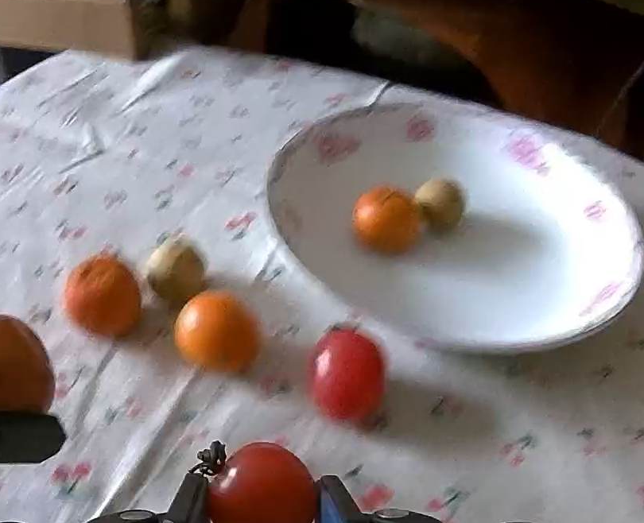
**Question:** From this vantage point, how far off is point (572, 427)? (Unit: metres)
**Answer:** 0.216 m

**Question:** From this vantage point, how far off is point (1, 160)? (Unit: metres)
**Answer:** 0.338 m

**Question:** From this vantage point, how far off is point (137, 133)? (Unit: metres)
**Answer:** 0.362 m

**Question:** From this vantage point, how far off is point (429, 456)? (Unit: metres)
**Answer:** 0.206 m

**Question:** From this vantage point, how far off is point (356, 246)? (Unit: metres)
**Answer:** 0.277 m

